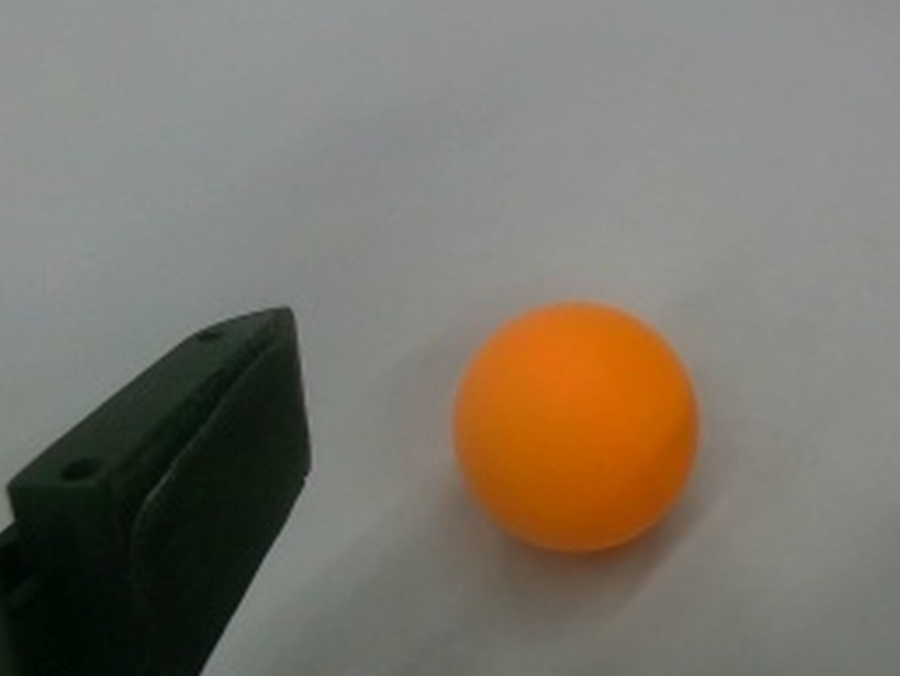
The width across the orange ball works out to 0.037 m.
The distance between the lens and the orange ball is 0.111 m.
